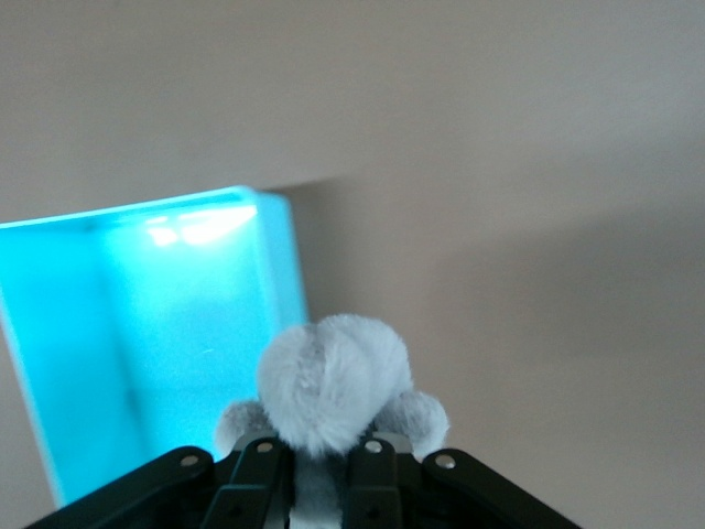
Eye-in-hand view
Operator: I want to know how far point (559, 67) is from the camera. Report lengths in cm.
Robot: 35.1 centimeters
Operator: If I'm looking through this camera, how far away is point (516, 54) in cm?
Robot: 35.4 centimeters
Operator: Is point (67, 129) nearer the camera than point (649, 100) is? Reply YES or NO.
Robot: NO
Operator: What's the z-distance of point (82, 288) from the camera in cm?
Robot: 43.3 centimeters
